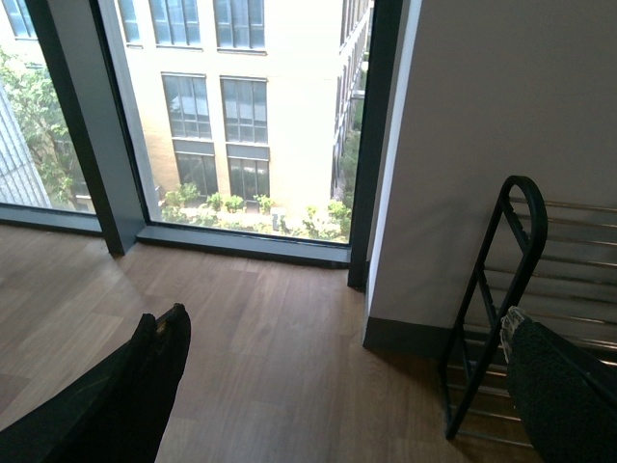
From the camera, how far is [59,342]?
996 millimetres

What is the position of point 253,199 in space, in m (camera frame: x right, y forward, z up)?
(-0.174, 1.216, 0.118)

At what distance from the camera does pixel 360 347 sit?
940 millimetres

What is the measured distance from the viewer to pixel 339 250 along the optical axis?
4.043ft

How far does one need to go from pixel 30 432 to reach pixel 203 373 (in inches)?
35.34

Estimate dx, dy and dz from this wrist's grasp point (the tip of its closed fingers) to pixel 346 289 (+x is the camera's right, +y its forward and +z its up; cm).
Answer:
(10.3, 102.1, -13.3)

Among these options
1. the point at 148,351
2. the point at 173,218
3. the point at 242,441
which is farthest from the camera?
the point at 173,218

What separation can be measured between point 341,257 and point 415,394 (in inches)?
19.05

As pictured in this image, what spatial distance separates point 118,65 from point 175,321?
1.179 m

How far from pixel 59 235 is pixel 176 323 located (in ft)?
5.294

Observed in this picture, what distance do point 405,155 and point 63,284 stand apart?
1.130 m

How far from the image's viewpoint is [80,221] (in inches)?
54.88

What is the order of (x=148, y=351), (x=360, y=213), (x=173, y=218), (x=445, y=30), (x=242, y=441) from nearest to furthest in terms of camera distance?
(x=148, y=351) → (x=445, y=30) → (x=242, y=441) → (x=360, y=213) → (x=173, y=218)

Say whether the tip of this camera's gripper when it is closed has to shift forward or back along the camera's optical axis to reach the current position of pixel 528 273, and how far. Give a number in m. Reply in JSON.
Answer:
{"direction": "forward", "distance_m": 0.363}

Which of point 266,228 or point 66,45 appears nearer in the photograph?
point 66,45

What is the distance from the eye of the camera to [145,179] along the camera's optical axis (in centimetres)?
123.9

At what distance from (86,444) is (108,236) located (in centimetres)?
133.7

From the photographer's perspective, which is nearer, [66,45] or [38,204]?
[66,45]

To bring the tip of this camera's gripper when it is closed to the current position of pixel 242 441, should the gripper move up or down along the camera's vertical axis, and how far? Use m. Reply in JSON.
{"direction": "down", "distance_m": 0.384}

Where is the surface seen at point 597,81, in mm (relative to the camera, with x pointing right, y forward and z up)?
(383, 506, 206)

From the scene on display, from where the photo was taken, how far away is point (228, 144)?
3.695ft

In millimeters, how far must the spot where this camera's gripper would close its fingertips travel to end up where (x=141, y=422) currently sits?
52

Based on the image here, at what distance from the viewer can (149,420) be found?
7.9cm

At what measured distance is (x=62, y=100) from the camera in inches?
39.17

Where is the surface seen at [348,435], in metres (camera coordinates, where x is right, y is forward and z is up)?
(0.080, 0.760, -0.395)

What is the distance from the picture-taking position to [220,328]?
1.004 metres

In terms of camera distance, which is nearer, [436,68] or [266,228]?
[436,68]
